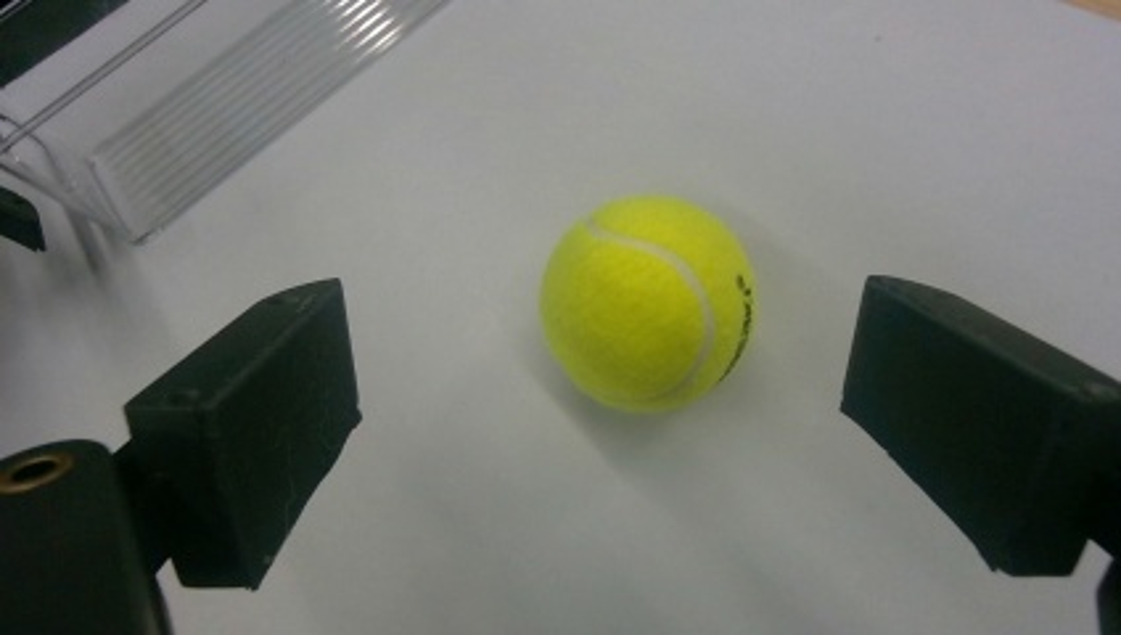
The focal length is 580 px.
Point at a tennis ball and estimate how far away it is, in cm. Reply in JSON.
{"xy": [649, 284], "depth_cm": 15.1}
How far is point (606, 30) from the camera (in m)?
0.287
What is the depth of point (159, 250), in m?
0.296
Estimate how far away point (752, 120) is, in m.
0.244
